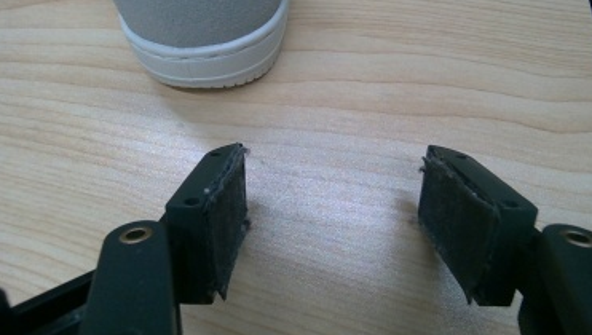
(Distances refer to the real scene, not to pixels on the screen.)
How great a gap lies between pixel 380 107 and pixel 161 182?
0.081 metres

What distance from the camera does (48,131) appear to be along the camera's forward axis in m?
0.124

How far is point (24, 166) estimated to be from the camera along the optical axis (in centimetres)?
11.8

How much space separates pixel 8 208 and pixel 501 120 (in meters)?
0.169

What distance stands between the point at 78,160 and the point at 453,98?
136 millimetres

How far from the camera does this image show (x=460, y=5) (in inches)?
6.05

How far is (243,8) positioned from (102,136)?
6.6 centimetres

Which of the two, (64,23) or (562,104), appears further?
(64,23)

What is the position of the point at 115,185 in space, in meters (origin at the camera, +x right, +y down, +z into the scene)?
(-0.058, 0.006, 0.114)

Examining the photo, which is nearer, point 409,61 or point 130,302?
point 130,302

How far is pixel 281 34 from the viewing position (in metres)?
0.129

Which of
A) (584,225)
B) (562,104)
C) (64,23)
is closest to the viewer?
(584,225)

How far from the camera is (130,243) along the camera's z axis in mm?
61

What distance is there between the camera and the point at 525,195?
0.111m

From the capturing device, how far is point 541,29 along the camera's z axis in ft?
0.478

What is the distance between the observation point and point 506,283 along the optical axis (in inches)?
2.62

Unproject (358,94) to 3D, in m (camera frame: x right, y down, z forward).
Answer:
(0.024, -0.027, 0.130)

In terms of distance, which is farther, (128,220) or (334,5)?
(334,5)

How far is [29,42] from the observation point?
5.76 inches

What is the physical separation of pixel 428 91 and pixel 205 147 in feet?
0.280

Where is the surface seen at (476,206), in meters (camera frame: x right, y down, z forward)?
(0.036, 0.008, 0.068)

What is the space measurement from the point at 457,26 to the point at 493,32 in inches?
0.61

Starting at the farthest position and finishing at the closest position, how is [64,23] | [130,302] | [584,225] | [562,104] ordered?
[64,23] → [562,104] → [584,225] → [130,302]
